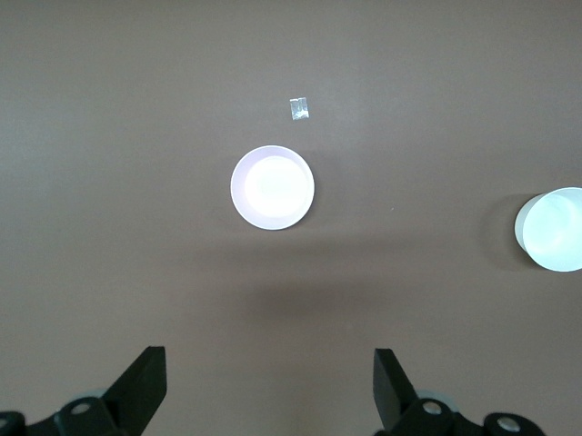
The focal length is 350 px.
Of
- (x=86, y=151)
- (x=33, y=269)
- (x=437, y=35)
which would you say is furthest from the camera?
(x=33, y=269)

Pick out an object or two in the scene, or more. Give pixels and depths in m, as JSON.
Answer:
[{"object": "white bowl", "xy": [552, 230], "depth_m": 0.526}, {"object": "pink bowl", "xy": [274, 188], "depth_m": 0.539}]

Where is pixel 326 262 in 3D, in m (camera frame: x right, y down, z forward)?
(0.051, 0.063, 0.557)

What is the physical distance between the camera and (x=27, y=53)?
20.97 inches

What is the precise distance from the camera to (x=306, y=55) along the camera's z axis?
51.0 cm

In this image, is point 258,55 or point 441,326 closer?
point 258,55

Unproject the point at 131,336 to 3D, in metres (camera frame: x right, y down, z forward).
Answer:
(-0.277, 0.196, 0.597)

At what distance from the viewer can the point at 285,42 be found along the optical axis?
50.9cm

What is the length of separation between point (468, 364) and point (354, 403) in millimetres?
199

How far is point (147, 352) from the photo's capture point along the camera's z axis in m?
0.141

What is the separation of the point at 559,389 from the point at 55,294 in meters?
0.848

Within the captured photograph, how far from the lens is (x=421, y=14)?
0.492 m

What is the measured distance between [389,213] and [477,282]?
0.583 ft

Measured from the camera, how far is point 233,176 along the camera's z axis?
1.703 ft

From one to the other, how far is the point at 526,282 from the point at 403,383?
537 millimetres

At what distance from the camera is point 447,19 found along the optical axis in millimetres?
491

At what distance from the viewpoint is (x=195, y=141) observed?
1.770 ft

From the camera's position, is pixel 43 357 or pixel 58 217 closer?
pixel 58 217
